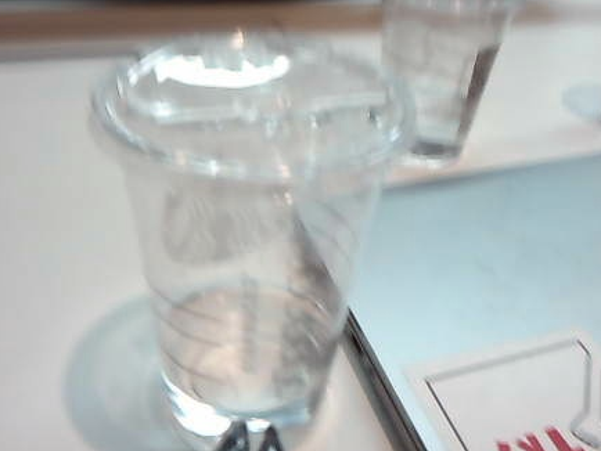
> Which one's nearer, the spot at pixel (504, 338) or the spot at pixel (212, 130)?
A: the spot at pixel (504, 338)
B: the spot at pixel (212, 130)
B
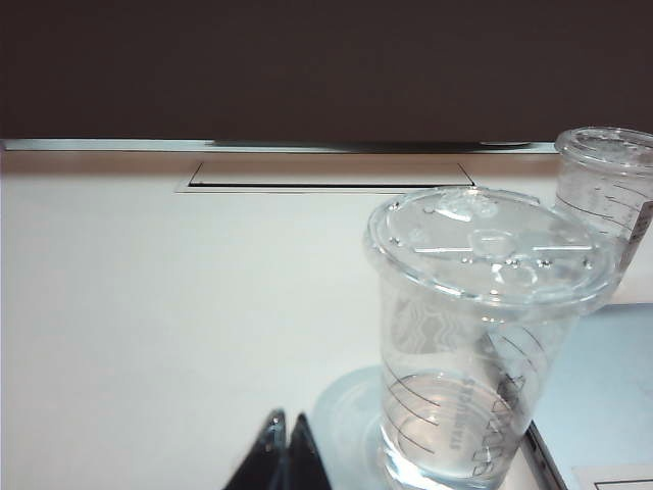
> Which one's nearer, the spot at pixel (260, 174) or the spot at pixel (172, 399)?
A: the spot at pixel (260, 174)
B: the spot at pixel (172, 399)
B
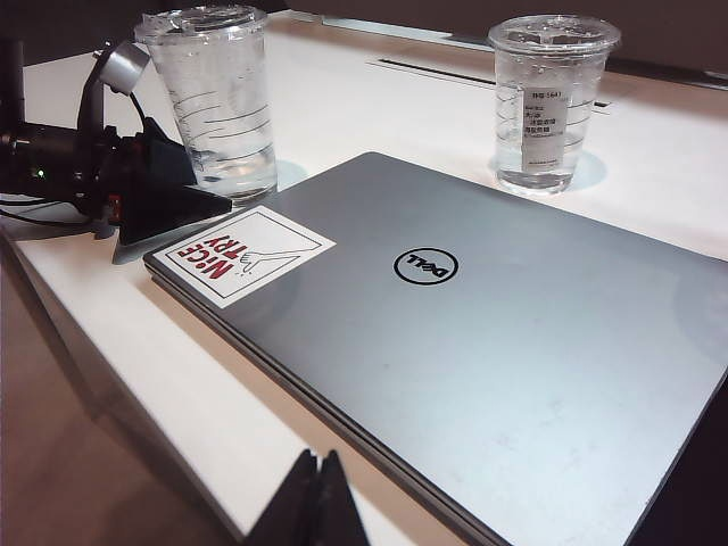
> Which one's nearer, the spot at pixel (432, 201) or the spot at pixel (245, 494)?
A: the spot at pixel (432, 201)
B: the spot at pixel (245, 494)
B
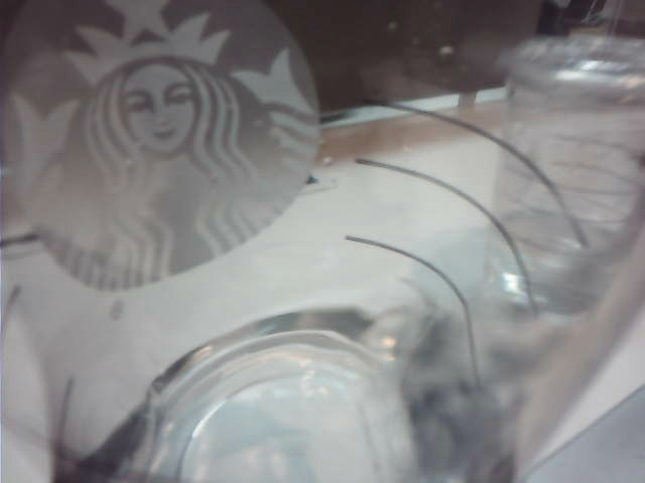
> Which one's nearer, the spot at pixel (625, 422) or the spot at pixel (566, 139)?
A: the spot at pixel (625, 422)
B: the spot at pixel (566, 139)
A
